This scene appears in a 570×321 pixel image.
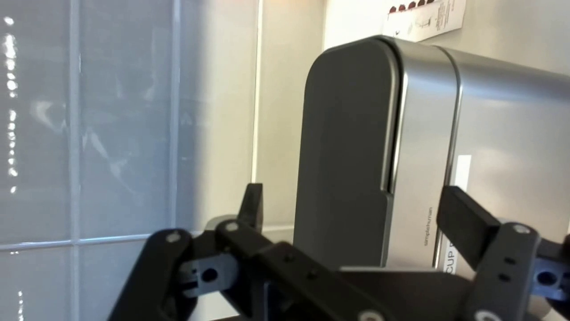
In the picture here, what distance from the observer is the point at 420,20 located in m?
0.454

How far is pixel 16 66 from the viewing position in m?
0.334

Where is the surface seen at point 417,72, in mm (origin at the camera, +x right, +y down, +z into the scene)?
(78, -53, 197)

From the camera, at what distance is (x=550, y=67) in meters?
0.323

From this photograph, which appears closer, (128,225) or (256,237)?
(256,237)

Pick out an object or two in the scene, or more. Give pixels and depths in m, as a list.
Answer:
- tiled wall (124, 134): 0.380 m

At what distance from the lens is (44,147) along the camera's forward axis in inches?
13.77

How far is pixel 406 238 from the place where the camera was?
20.9 cm

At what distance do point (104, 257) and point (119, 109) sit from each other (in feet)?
0.569

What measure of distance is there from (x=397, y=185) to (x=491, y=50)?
279 mm

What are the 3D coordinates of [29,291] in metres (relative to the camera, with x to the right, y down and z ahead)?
(-0.281, 0.142, 0.356)

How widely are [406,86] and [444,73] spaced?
3.4 centimetres

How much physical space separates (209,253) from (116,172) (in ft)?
1.049

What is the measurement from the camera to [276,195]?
1.542 feet

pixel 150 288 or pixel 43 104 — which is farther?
pixel 43 104

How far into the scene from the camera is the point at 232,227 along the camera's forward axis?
115mm

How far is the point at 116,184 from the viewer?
0.382 m

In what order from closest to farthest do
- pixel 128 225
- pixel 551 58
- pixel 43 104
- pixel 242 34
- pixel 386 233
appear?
pixel 386 233, pixel 551 58, pixel 43 104, pixel 128 225, pixel 242 34
